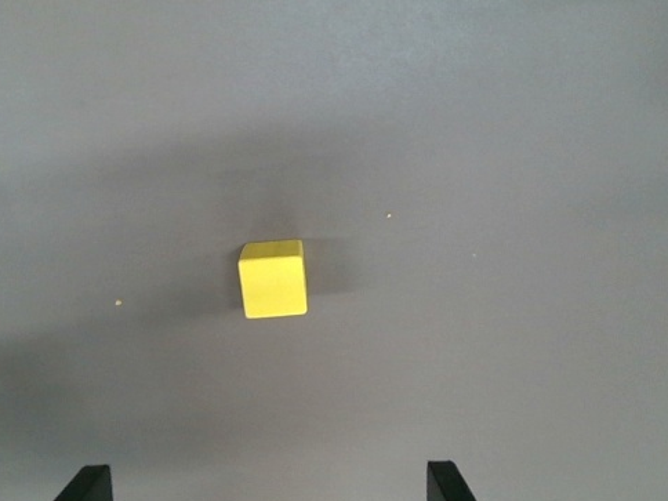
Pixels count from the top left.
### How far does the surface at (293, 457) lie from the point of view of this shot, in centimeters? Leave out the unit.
52.1

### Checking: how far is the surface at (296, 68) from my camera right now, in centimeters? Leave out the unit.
41.5

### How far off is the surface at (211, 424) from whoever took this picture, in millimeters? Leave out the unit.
506

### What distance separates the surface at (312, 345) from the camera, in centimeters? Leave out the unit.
48.6

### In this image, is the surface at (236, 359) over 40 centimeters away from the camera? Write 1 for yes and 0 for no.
1

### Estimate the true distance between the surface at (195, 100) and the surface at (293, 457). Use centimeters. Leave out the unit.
34.7

